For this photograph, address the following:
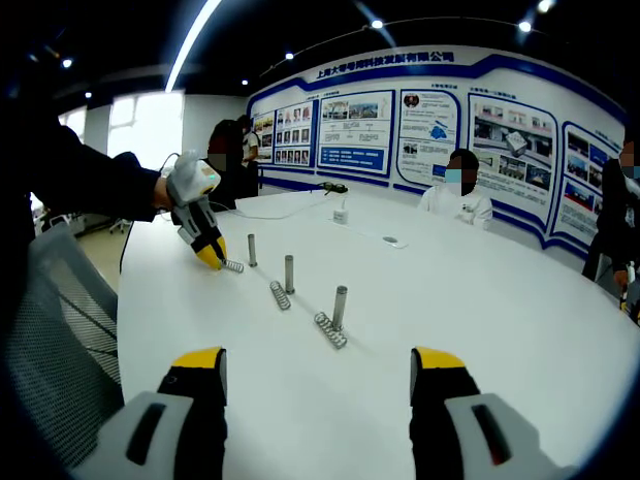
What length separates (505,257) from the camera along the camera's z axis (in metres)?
0.498

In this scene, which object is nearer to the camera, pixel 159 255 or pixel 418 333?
pixel 418 333

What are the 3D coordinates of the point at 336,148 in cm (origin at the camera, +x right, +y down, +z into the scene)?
(20.9, -120.9, 267.8)

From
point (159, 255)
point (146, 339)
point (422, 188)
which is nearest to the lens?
point (146, 339)

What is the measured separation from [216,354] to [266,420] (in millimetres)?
107

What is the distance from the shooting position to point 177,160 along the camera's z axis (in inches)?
10.22

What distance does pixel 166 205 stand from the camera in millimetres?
297

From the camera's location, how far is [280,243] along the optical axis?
0.484 m

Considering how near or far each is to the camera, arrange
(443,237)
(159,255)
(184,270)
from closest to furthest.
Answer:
(184,270)
(159,255)
(443,237)

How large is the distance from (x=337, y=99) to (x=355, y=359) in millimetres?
3009

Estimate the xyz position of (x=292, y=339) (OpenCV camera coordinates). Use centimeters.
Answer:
(-3.1, 11.0, 22.4)

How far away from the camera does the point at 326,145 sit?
277.5cm

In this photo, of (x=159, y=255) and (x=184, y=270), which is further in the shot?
(x=159, y=255)

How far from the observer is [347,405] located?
14.9 cm

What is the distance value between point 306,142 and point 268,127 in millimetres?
1163

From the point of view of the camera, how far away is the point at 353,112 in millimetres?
2331

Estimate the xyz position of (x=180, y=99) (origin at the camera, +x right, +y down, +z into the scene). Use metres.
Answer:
(-2.798, -2.875, 3.020)

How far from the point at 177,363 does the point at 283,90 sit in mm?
4123

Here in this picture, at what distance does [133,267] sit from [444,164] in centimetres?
229.6

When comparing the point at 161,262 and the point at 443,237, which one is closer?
the point at 161,262

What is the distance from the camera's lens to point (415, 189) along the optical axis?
2.087 m

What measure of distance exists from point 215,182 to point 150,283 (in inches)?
8.17

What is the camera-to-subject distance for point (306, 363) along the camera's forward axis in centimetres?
19.3
